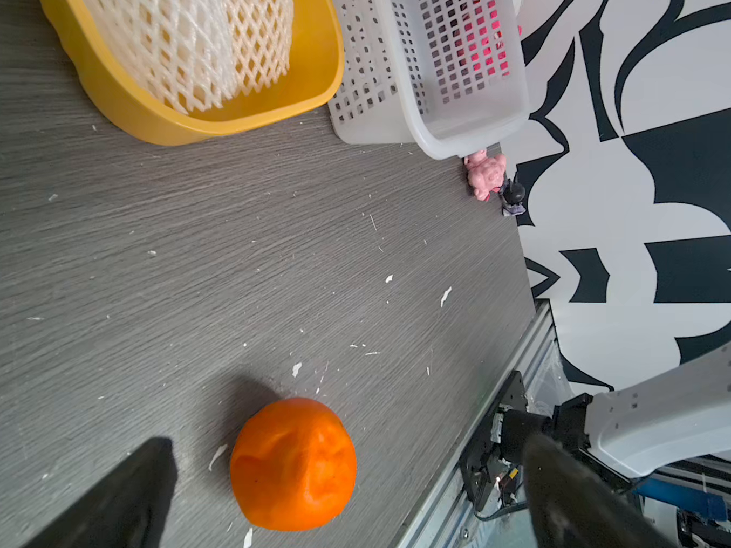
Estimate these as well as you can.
Which way and how far, horizontally and vertically, to line the fingers up with the bare orange?
(A) left by 2.6 centimeters, up by 10.1 centimeters
(B) left by 2.6 centimeters, down by 10.1 centimeters
(C) right by 2.6 centimeters, down by 10.1 centimeters
(D) right by 2.6 centimeters, up by 10.1 centimeters
(B)
Which way and how far, horizontally and vertically, to line the fingers up with the yellow tub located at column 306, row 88?
(A) left by 2.2 centimeters, down by 7.2 centimeters
(B) right by 2.2 centimeters, up by 7.2 centimeters
(C) left by 2.2 centimeters, up by 7.2 centimeters
(D) right by 2.2 centimeters, down by 7.2 centimeters
(C)
How far ahead, along the approach direction, is the bare orange from the gripper fingers?
(A) 12.5 centimeters
(B) 22.3 centimeters
(C) 7.0 centimeters
(C)
